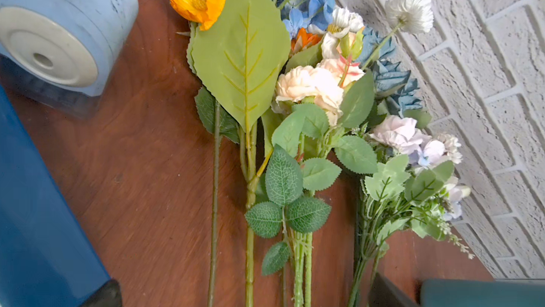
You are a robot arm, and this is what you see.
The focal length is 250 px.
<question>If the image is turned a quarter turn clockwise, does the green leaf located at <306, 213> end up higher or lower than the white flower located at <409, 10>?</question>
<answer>higher</answer>
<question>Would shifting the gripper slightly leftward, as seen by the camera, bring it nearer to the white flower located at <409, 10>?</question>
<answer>no</answer>
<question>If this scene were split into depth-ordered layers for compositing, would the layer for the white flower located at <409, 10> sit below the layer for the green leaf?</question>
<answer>yes</answer>
